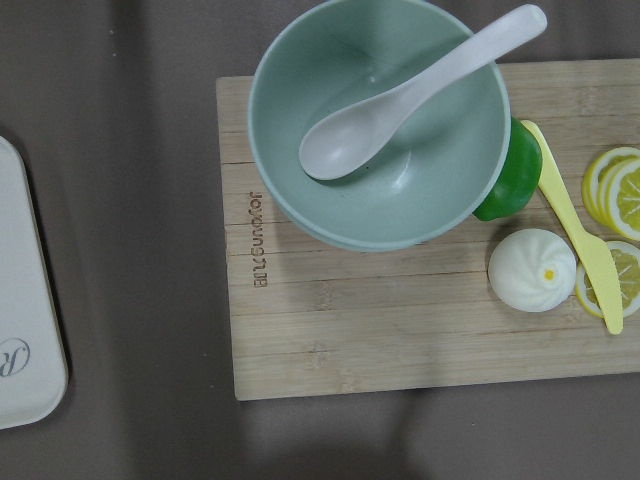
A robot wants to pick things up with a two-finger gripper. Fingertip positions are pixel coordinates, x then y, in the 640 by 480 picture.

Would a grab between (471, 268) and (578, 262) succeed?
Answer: Yes

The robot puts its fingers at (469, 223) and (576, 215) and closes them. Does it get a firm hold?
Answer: No

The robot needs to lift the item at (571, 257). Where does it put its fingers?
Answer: [[515, 323], [535, 215]]

